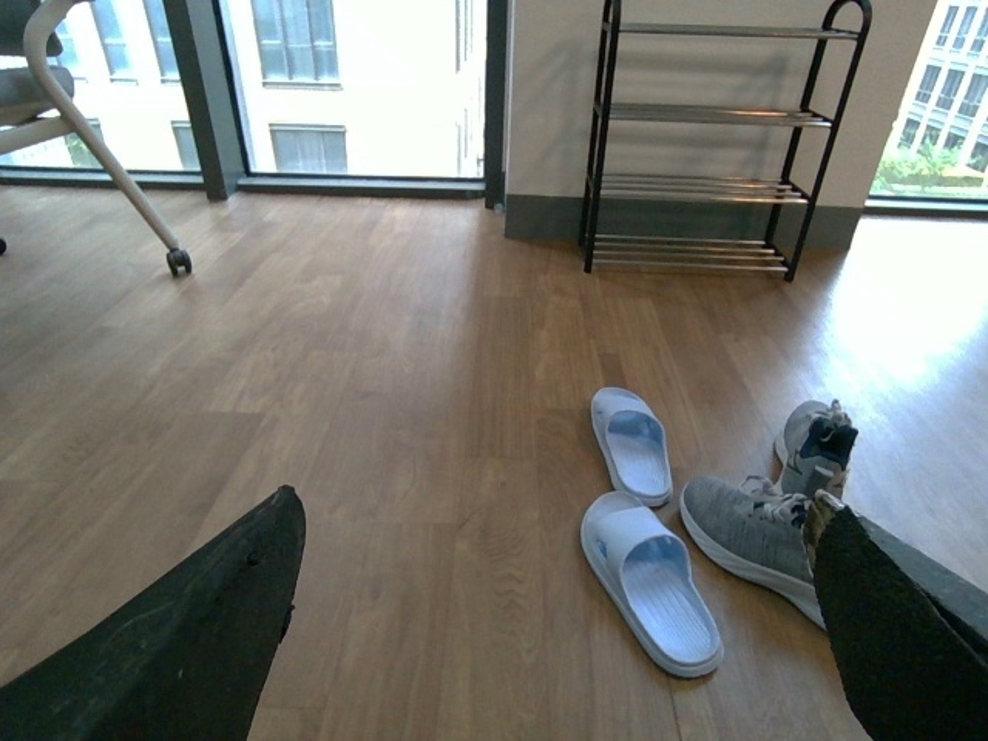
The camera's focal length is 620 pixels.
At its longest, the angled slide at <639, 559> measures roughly 22.6cm.
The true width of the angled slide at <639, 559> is 9.7cm.
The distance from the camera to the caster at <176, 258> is 144.4cm.
